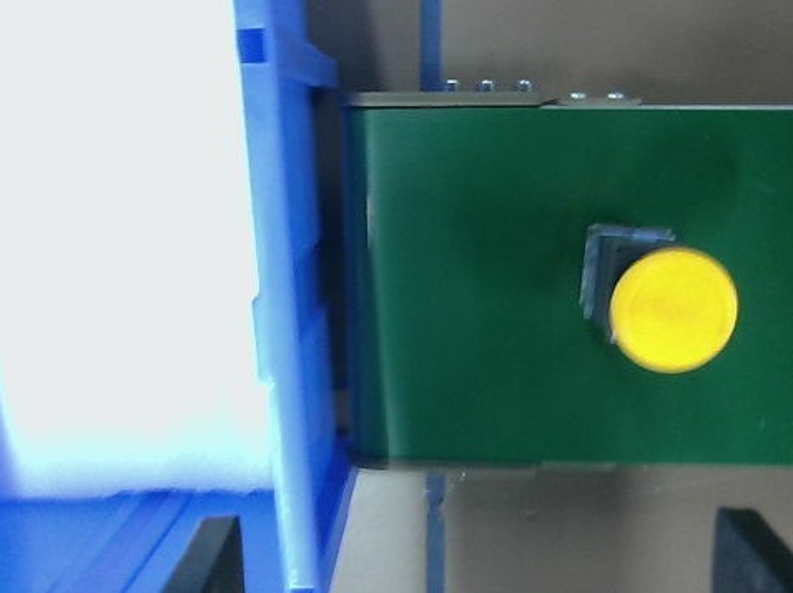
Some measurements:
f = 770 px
how to center the jaws on the yellow button? left or right, up or down, how much
No need to be exact. Don't use digits.
seven centimetres right, three centimetres up

If the hand keeps moving straight where it points, how far until the fingertips are level with the yellow button? No need to be exact. Don't use digits.
nine centimetres

